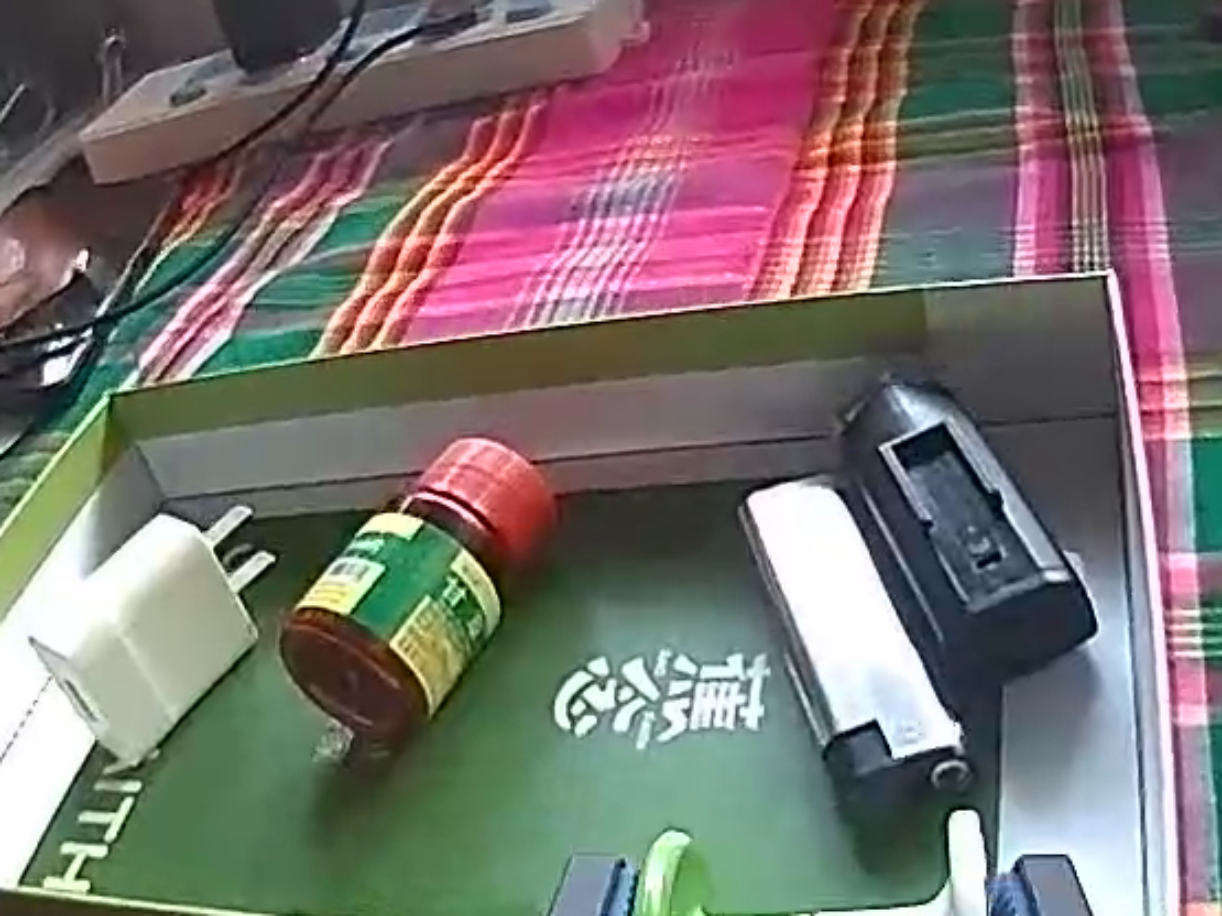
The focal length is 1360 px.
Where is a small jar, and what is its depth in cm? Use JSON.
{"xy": [401, 604], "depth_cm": 22.9}
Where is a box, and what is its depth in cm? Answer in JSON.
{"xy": [635, 694], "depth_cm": 24.1}
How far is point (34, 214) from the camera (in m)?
0.456
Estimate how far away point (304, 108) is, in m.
0.501
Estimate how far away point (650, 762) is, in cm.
22.8
